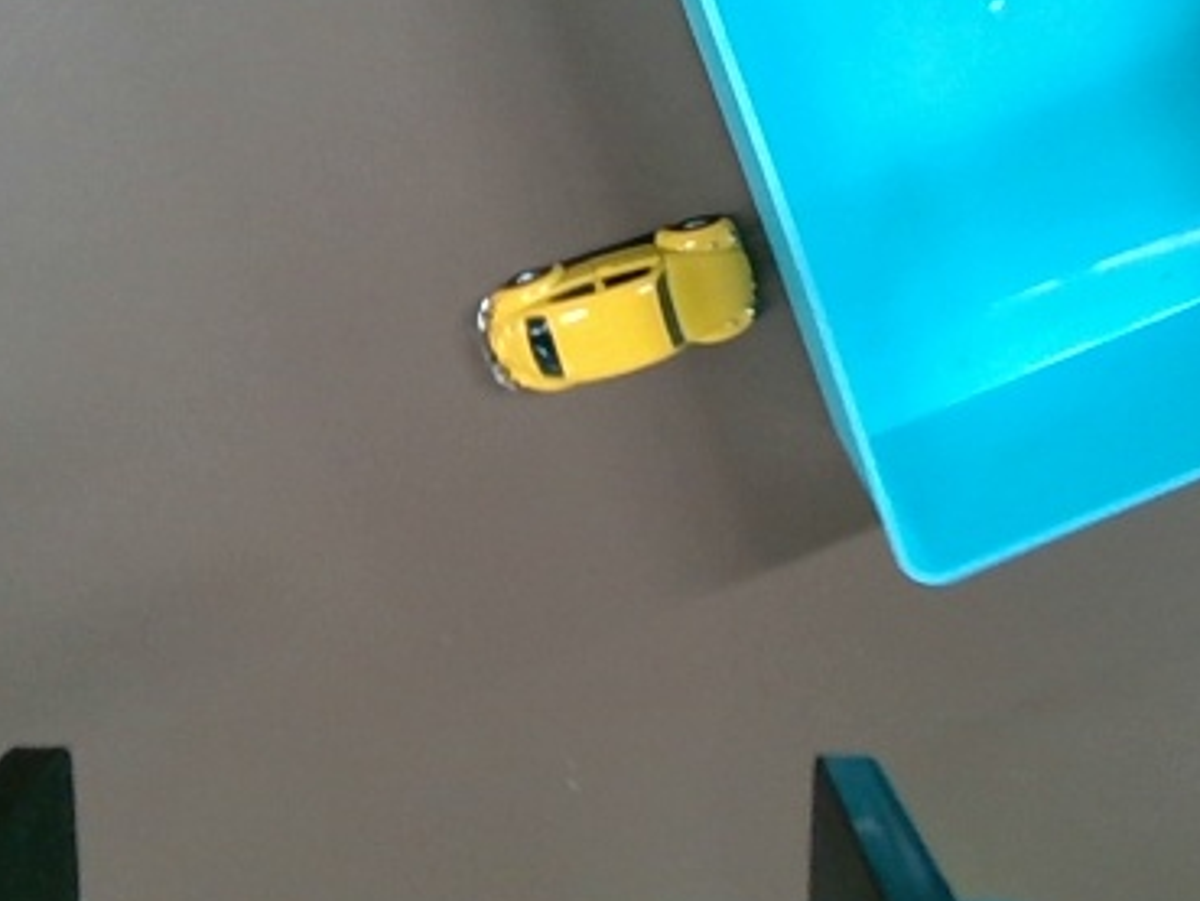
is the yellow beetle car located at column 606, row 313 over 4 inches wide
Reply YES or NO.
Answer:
NO
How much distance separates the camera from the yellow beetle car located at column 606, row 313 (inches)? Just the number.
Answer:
18.7
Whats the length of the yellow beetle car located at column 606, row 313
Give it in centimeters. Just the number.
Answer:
10.7
